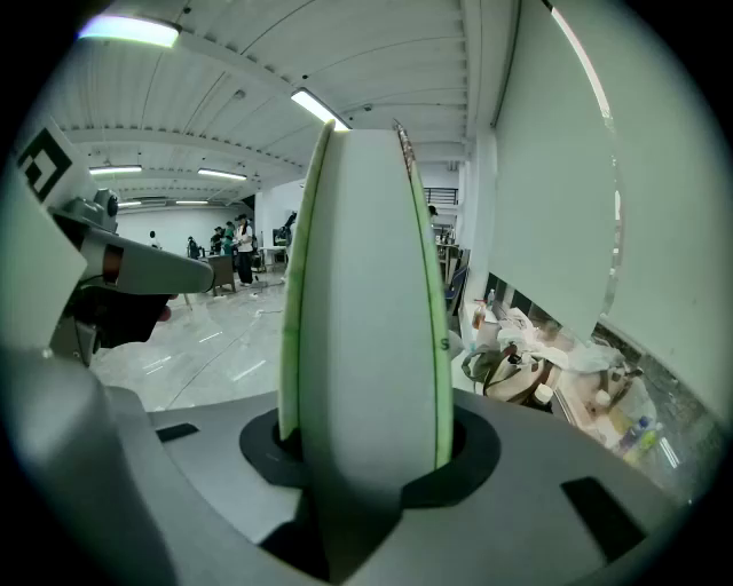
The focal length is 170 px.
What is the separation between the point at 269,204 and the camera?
3815mm

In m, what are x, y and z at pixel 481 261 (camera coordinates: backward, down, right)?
(-1.733, -0.347, 1.273)

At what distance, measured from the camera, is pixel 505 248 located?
116.3 centimetres

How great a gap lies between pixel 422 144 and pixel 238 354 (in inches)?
157.41

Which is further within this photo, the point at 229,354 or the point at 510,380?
the point at 229,354

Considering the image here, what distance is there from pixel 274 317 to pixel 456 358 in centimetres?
199.6

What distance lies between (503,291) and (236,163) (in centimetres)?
520.5

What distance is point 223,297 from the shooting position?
2515mm

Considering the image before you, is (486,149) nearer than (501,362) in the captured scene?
No

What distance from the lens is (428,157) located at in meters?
2.472

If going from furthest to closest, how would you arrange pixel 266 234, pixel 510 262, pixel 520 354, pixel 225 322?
pixel 266 234, pixel 225 322, pixel 510 262, pixel 520 354

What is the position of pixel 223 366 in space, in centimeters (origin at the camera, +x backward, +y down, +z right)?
(-110.4, 61.4, -118.9)

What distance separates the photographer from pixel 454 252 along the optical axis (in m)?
3.017

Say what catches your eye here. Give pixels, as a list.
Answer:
- book [361,308]

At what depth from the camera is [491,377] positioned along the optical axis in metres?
0.545

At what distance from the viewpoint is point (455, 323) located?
6.732ft

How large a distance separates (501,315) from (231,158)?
503.1 centimetres

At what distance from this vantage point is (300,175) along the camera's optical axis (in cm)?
356.1
